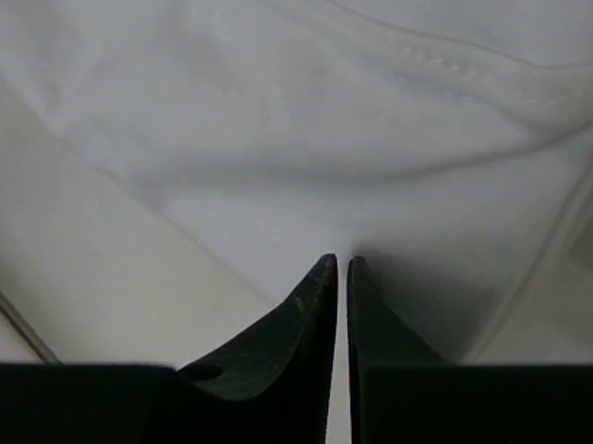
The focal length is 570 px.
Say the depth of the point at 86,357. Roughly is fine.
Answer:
39 centimeters
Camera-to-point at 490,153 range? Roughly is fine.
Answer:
11 centimeters
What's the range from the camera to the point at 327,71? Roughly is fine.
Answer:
13 centimeters
